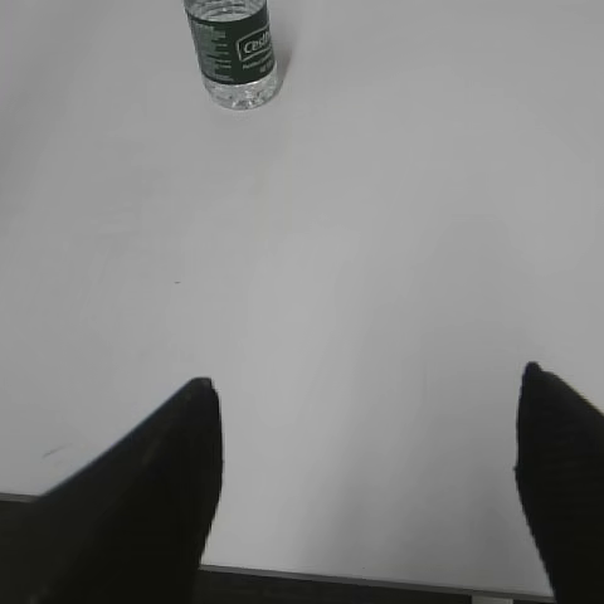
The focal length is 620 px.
how far do I still have to push forward to be even with the bottle
Give it in millimetres. Leave out the unit.
=> 396
What's the sideways correction so the jaws line up with the bottle? Give it in millimetres. Leave out the unit. Positive means right.
=> -94
